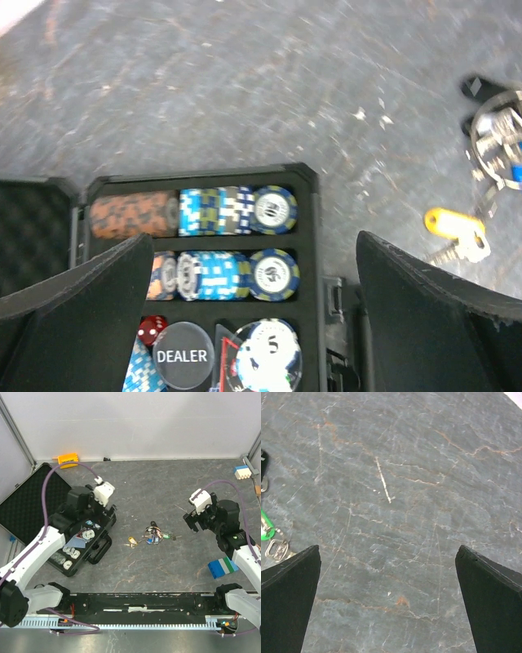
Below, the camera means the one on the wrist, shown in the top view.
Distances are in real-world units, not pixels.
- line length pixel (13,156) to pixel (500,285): 51.0 cm.
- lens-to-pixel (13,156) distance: 39.9 cm.
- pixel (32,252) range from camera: 30.4 cm.
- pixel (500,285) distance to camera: 29.4 cm.
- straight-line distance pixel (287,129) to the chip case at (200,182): 10.6 cm.
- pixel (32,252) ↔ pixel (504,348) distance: 34.4 cm.
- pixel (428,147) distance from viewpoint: 32.1 cm.
